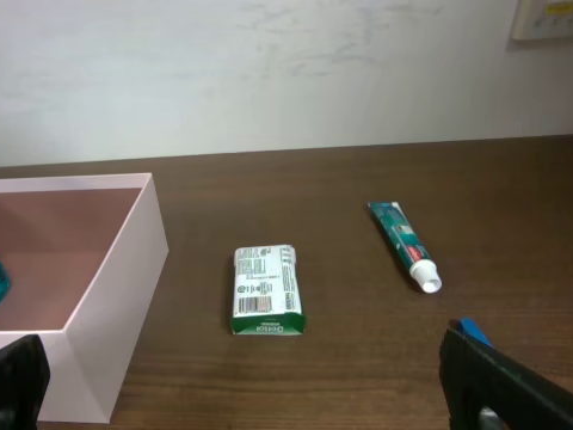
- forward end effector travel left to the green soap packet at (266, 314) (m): 0.16
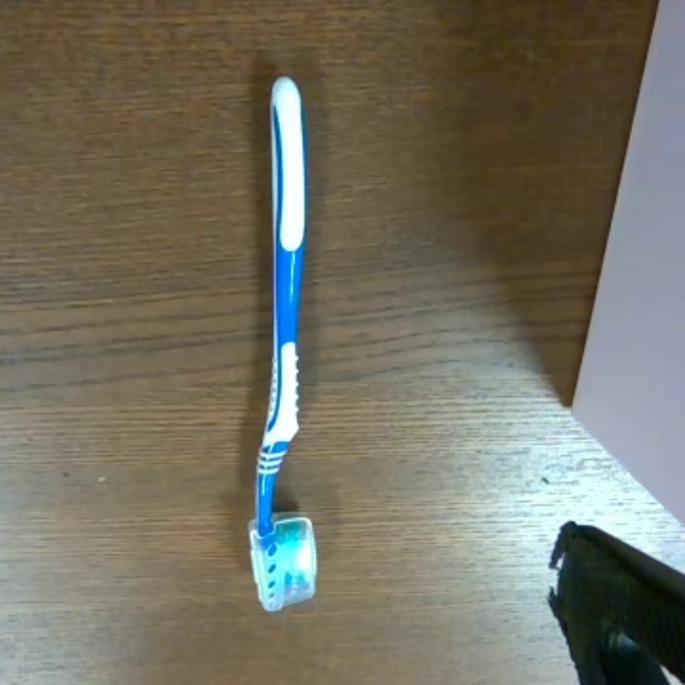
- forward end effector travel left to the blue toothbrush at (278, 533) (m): 0.11
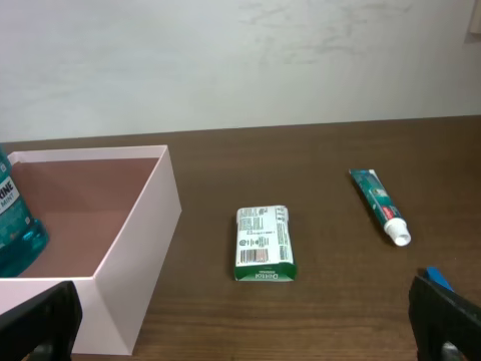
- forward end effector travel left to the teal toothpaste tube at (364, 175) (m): 0.31
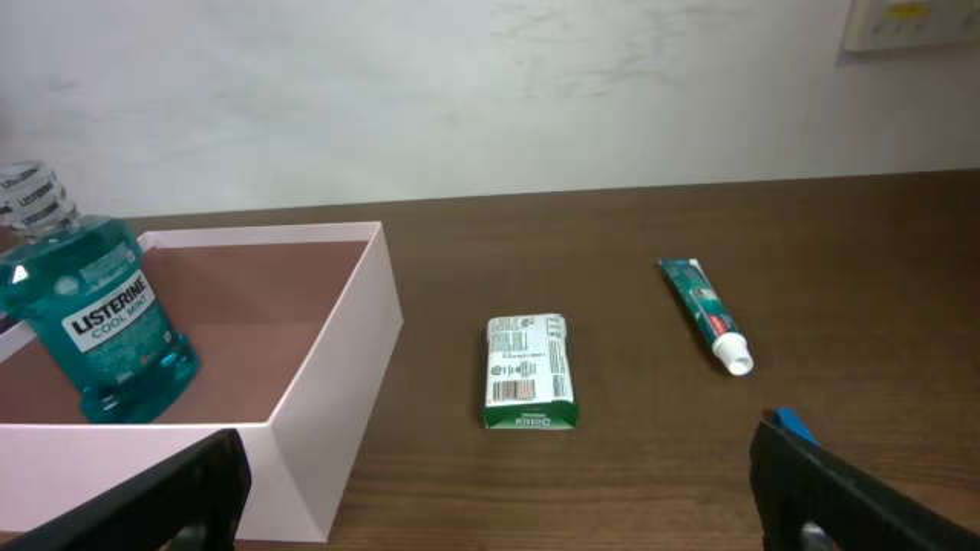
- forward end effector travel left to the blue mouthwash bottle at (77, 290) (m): 0.19
